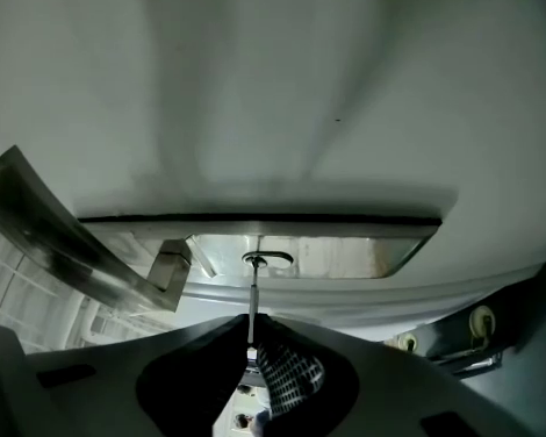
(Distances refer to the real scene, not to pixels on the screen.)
Query: how far apart the spot at pixel 309,219 and the spot at pixel 129,113
Answer in a sentence.
Result: The spot at pixel 309,219 and the spot at pixel 129,113 are 11.8 centimeters apart.
Query: Distance from the spot at pixel 376,329 to the spot at pixel 148,206? Answer in a sentence.
Result: The direct distance between the spot at pixel 148,206 and the spot at pixel 376,329 works out to 100.7 centimeters.
Query: Along the viewing direction, how far away is the spot at pixel 376,329? Answer in a sentence.
Result: The camera is separated from the spot at pixel 376,329 by 70.7 centimeters.
Query: The spot at pixel 227,219 is how far from the camera? Answer in a sentence.
Result: The distance between the lens and the spot at pixel 227,219 is 11.7 centimeters.
Query: Seen from the camera, which is farther off, the spot at pixel 309,219 or the spot at pixel 129,113? Answer in a sentence.
Result: Between the spot at pixel 309,219 and the spot at pixel 129,113, the more distant from the lens is the spot at pixel 309,219.
Query: How far from the camera would you say the spot at pixel 280,102 is? Answer in a sentence.
Result: The spot at pixel 280,102 is at a depth of 6.5 centimeters.
